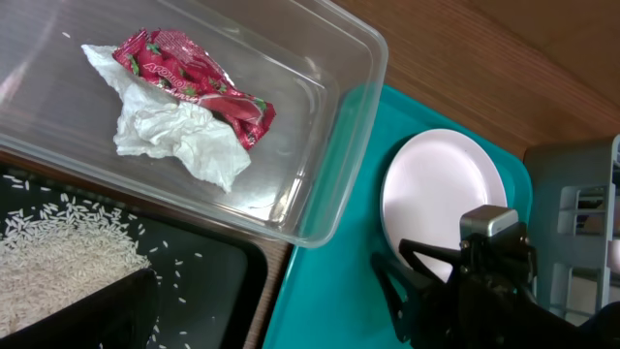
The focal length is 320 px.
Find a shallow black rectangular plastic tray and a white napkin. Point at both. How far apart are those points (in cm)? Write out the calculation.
Shallow black rectangular plastic tray: pixel (220, 282), depth ≈ 29.1 cm
White napkin: pixel (169, 127), depth ≈ 25.7 cm
Difference in the image plane ≈ 14.2 cm
Depth difference = 29.1 − 25.7 = 3.4 cm
Distance = √(difference in the image plane² + depth difference²) = √(14.2² + 3.4²) = 14.6 cm
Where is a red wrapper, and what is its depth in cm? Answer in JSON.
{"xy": [158, 54], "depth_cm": 25.1}
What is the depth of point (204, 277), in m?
0.29
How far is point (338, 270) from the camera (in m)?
0.33
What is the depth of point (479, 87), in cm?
44.5
